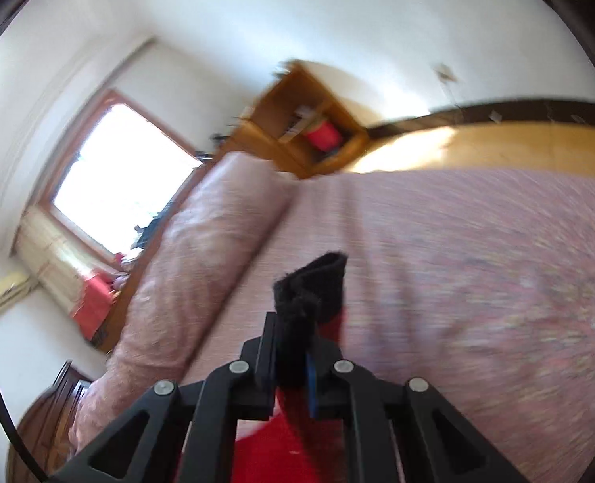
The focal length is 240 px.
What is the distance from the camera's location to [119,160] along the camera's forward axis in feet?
6.652

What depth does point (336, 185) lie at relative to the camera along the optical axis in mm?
440

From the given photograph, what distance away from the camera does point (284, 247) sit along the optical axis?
447 mm

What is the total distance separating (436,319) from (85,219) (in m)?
3.132

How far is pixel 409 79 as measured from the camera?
0.978 meters

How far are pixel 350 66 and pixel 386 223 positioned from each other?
138.1cm

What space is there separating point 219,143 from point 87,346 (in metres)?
2.588

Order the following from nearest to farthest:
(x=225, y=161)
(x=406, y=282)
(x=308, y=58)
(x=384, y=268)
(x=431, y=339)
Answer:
1. (x=431, y=339)
2. (x=406, y=282)
3. (x=384, y=268)
4. (x=225, y=161)
5. (x=308, y=58)

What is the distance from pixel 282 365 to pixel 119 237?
2.872m

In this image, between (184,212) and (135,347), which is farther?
(184,212)

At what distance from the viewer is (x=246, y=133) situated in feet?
5.816

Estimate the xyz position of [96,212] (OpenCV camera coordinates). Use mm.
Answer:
(-2240, -374, 2029)

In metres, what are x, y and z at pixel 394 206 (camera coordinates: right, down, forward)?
(0.114, -0.043, 0.270)

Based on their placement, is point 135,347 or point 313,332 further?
point 135,347

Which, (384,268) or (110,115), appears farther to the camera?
(110,115)

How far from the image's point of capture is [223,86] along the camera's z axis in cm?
210.9

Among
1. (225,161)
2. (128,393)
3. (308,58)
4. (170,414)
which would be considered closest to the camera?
(170,414)

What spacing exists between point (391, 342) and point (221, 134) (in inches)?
99.85

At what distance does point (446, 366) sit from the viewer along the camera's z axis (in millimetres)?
121

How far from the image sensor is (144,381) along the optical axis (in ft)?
1.269

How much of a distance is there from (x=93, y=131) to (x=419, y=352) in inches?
124.77

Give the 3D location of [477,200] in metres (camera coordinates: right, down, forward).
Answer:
(0.174, -0.042, 0.184)

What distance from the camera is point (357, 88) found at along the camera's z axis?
4.213 feet
